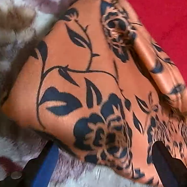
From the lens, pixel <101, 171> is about 163 mm away.
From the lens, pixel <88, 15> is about 135 mm away.
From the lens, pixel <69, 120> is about 96 mm away.
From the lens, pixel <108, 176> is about 171 mm away.
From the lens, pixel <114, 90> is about 130 mm away.
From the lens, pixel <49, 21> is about 161 mm away.
